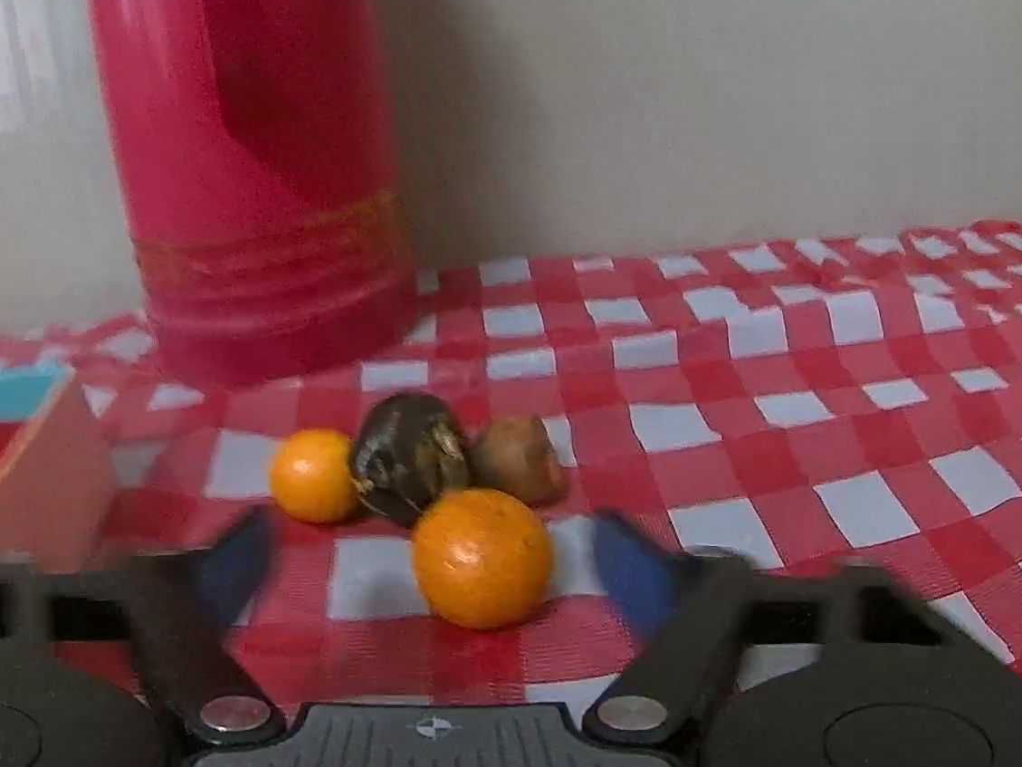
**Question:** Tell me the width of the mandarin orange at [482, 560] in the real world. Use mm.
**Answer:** The mandarin orange at [482, 560]: about 38 millimeters.

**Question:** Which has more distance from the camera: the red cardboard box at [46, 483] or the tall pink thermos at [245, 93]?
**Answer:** The farther one is the tall pink thermos.

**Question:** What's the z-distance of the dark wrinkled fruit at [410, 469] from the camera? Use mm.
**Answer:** I'd say 206 millimeters.

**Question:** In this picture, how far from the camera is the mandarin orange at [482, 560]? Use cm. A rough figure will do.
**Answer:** 17 centimeters from the camera.

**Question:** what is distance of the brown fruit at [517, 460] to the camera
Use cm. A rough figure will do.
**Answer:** 21 centimeters, roughly.

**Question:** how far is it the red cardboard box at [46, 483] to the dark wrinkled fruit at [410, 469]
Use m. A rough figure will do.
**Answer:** About 0.12 meters.

